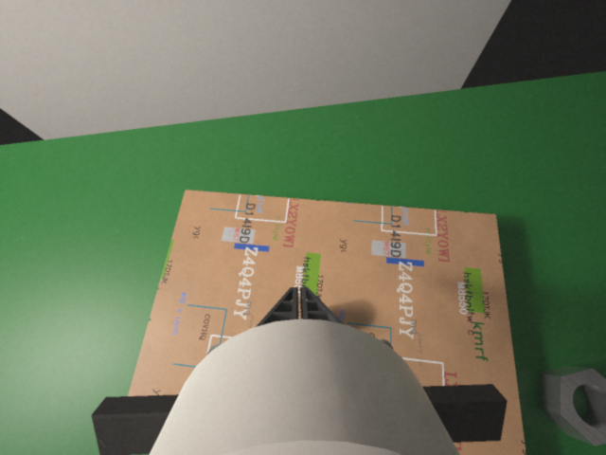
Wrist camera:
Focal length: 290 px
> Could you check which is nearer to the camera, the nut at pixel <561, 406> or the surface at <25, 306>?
the nut at pixel <561, 406>
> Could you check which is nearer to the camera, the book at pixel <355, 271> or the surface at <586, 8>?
the book at pixel <355, 271>
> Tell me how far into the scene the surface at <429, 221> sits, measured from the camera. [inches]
8.6 inches
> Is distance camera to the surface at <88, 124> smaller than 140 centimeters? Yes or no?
yes
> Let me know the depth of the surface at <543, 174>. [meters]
0.264 meters
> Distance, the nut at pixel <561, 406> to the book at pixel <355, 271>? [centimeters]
15.2 centimeters
